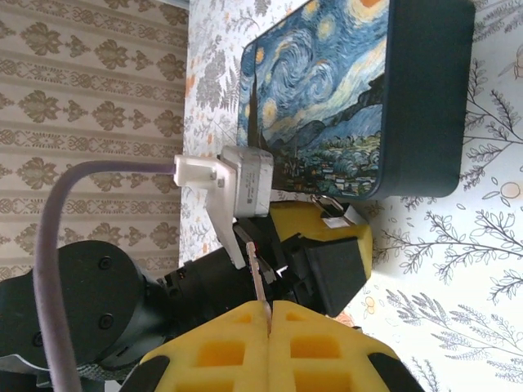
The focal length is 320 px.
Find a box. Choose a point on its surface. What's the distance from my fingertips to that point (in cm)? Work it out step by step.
Where the fingertips would meet: pixel (267, 317), depth ≈ 9.3 cm
Box: pixel (353, 86), depth ≈ 17.2 cm
Ahead = object depth − fingertip depth = 17.2 − 9.3 = 7.9 cm
Right of the fingertips ≈ 4.7 cm
Down from the fingertips ≈ -9.5 cm
Distance = √(ahead² + right² + down²) = √(7.9² + 4.7² + (-9.5)²) = 13.2 cm
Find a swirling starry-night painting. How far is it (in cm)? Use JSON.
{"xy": [311, 77], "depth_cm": 20.4}
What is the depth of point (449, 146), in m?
0.183
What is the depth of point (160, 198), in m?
0.798
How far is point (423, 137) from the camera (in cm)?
16.8
